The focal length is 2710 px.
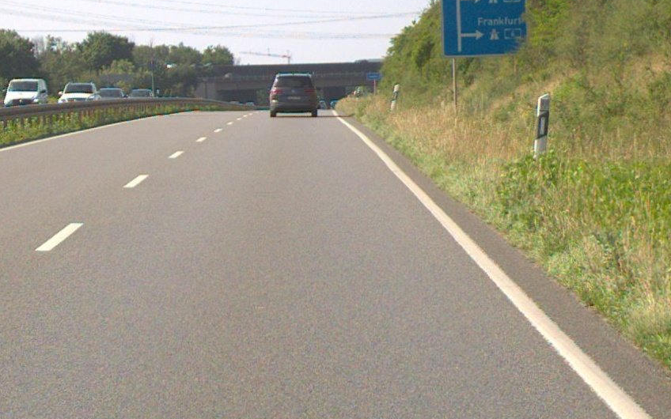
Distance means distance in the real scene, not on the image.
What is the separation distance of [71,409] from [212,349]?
2599 mm

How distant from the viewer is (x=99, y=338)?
15.1 m

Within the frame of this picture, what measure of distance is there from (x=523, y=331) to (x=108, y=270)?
4.77m

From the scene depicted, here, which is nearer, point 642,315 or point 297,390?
point 297,390

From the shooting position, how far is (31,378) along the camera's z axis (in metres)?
13.2

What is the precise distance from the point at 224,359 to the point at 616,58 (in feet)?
143

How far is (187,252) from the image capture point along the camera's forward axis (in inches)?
860

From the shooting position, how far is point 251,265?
2037 cm

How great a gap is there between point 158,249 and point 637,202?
154 inches

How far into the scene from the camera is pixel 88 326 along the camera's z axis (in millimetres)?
15719

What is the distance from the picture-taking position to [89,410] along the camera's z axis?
473 inches

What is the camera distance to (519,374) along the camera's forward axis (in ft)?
44.8

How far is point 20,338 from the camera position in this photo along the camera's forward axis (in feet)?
48.8

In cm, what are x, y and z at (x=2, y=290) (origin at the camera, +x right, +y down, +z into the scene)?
(-222, 54, 1812)

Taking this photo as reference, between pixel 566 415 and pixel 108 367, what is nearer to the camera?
pixel 566 415

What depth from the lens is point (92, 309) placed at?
668 inches

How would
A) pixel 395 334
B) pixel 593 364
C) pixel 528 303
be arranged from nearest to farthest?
1. pixel 593 364
2. pixel 395 334
3. pixel 528 303

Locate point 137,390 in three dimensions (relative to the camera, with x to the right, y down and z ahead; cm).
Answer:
(-92, 83, 1260)

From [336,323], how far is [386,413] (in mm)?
4089

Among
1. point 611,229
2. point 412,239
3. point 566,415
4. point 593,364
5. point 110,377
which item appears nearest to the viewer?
point 566,415

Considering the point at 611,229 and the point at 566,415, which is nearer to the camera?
the point at 566,415

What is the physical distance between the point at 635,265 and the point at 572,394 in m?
4.05

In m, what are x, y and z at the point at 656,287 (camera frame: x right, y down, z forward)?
(2.01, 0.49, 17.08)
